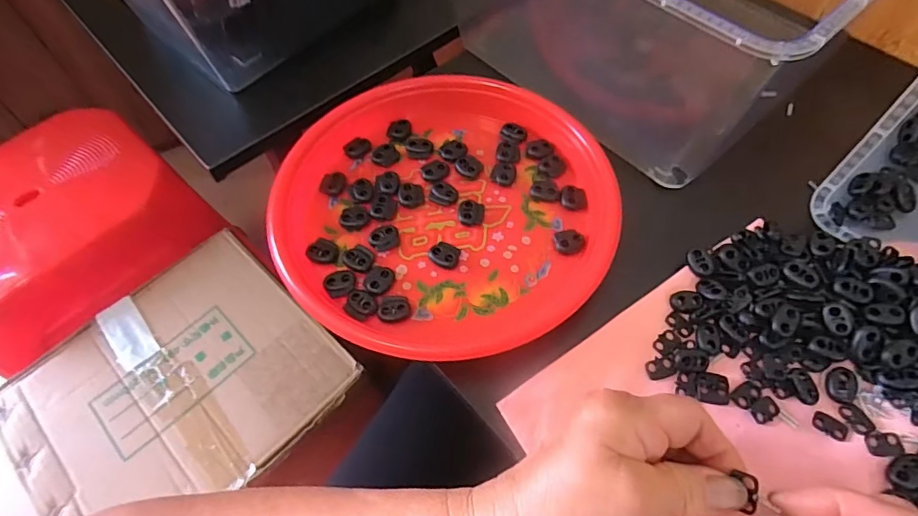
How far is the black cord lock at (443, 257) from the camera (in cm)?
35.3
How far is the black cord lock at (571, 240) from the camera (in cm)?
35.7
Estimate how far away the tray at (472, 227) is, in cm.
36.9
